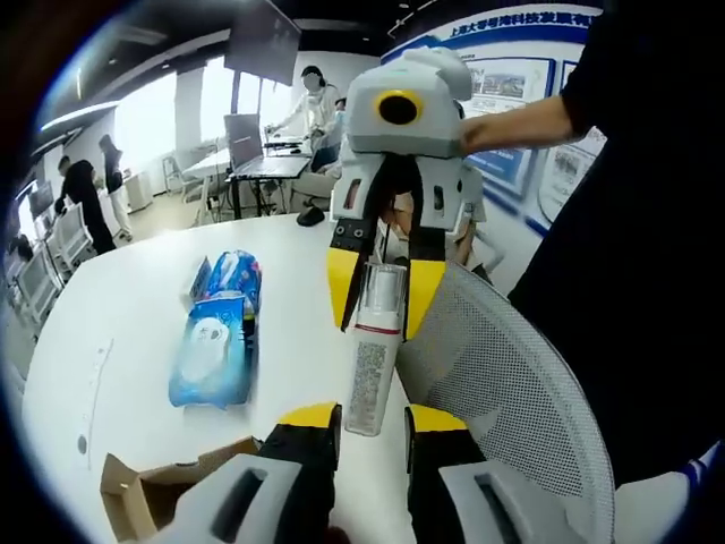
The distance between the lens and the white bottle is 14.2 cm.
The span of the white bottle from edge to edge is 2.5 cm.
